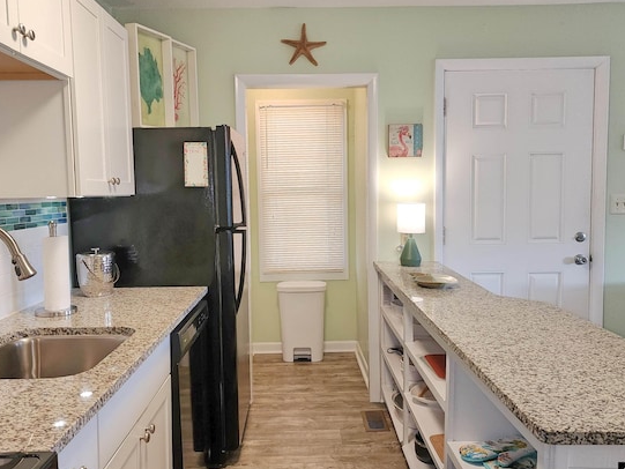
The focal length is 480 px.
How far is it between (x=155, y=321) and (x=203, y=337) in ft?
1.90

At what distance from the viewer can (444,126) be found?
9.83ft

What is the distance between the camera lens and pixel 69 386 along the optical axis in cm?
114

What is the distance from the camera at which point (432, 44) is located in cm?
297

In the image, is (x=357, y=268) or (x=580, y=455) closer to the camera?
(x=580, y=455)

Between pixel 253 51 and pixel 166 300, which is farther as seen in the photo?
pixel 253 51

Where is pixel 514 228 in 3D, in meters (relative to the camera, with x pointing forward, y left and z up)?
(3.06, -1.28, 0.04)

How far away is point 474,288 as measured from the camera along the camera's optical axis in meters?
2.19

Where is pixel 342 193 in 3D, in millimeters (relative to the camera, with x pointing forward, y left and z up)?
(4034, -252, 345)

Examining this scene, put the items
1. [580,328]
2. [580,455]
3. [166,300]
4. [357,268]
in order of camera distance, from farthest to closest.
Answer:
[357,268] → [166,300] → [580,328] → [580,455]

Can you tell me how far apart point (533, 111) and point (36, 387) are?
9.75 ft

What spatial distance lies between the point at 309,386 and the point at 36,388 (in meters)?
2.41

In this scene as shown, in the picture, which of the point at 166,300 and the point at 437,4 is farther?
the point at 437,4

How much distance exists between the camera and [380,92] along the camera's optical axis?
9.80 feet

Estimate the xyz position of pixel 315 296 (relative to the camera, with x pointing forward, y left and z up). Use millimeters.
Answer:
(3858, -27, -497)

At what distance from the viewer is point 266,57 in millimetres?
2957

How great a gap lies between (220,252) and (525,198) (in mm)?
1964

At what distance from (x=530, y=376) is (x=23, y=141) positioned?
5.84 feet

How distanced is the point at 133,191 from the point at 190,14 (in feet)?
4.35

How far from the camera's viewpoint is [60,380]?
118 centimetres

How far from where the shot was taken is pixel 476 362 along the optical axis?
1.27m

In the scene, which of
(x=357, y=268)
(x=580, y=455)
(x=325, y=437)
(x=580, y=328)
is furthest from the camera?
(x=357, y=268)

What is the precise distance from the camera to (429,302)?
1954 millimetres
